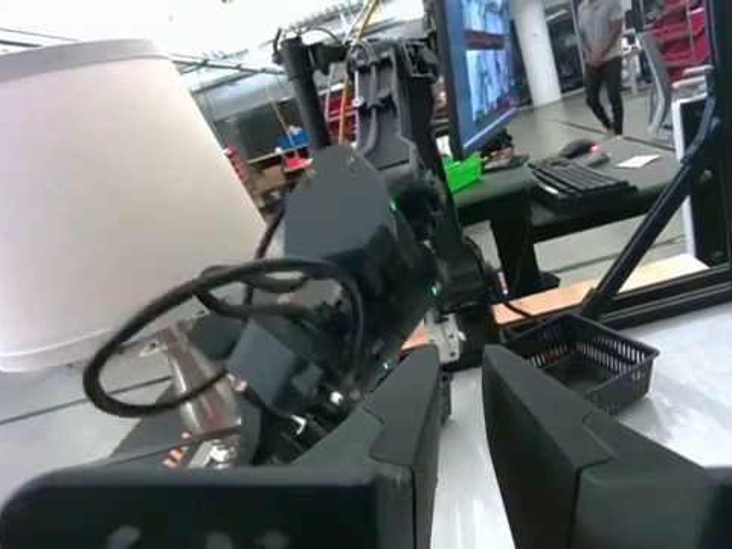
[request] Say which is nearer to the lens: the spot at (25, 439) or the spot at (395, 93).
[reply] The spot at (395, 93).
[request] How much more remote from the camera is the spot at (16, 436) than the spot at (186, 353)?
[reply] About 268.2 cm.
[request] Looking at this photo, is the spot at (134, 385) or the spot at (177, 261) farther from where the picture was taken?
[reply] The spot at (134, 385).
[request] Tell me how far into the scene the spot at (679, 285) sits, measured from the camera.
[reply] About 63.6 cm.
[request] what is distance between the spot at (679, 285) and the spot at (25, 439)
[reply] About 362.1 cm.
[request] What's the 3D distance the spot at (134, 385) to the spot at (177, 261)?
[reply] About 333.1 cm.
